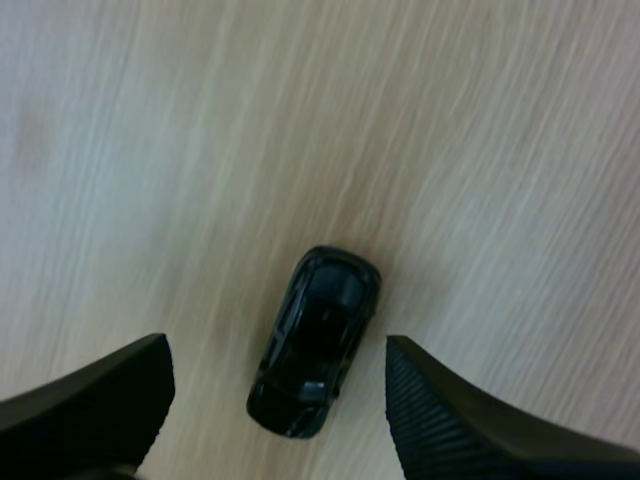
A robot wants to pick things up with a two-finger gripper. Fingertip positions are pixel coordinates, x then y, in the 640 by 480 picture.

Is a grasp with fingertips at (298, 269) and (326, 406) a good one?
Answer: No

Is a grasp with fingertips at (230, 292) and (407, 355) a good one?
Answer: Yes

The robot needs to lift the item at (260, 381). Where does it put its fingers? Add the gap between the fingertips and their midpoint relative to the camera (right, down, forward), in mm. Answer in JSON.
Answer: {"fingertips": [[242, 314], [382, 366]], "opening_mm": 52, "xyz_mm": [-3, 34, 134]}

